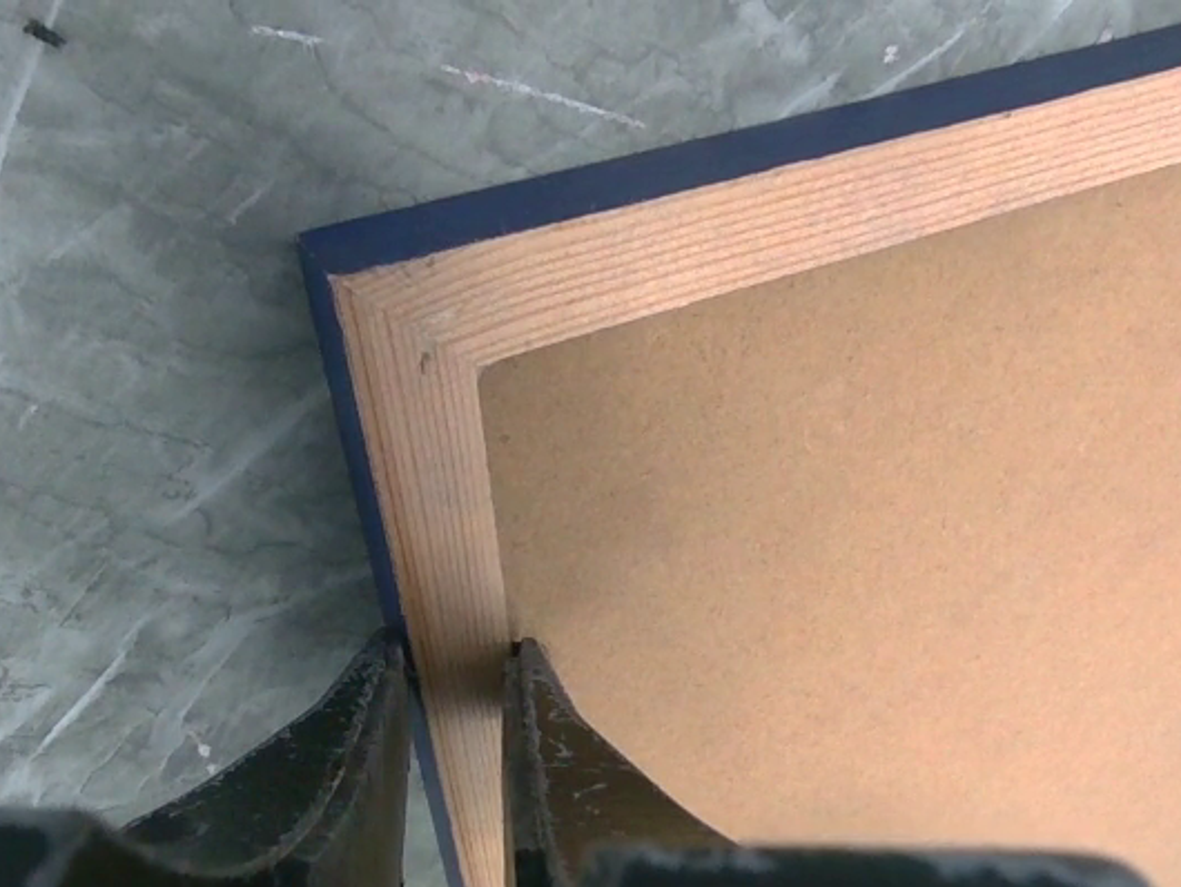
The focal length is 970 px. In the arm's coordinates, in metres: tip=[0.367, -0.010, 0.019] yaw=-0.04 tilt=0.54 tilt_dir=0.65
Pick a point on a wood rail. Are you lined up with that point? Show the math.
Wood rail: pixel (457, 669)
Going straight down, the gripper lands at: (463, 653)
Offset right in the picture ≈ -0.002 m
Offset up in the picture ≈ 0.000 m
Picture right, in the arm's axes = (cos(yaw), sin(yaw)) = (cos(-0.04), sin(-0.04)) = (0.999, -0.040)
Picture up, in the arm's axes = (-sin(yaw), cos(yaw)) = (0.040, 0.999)
Move = offset right × picture right + offset up × picture up = -0.002 × (0.999, -0.040) + 0.000 × (0.040, 0.999) = (-0.002, 0.000) m
Target = tip + move = (0.367, -0.010) + (-0.002, 0.000) = (0.365, -0.010) m
Length of the move = √((-0.002)² + 0.000²) = 0.002 m
Lined up (within 0.02 m)? 0.002 < 0.02, so yes
